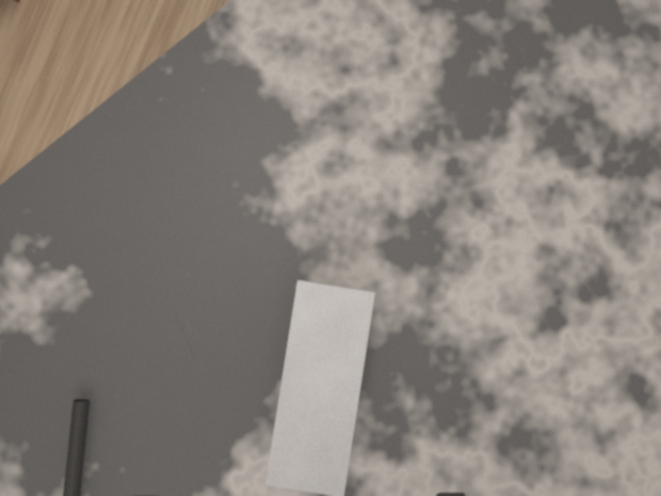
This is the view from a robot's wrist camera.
What's the distance to the block located at (x=320, y=389) from the camera position in meters? A rough figure will do. Answer in JSON. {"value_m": 0.24}
What depth would a depth sensor at the camera report for the spot at pixel (x=221, y=110) in meters? A rough figure will do. Answer in JSON. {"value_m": 0.26}
what depth is the spot at pixel (x=44, y=270) at
(Unit: meters) A rough figure will do. Answer in JSON. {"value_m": 0.26}
How much distance separates the camera from the spot at pixel (x=596, y=465) in meters? A rough figure will do. Answer in JSON. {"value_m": 0.25}
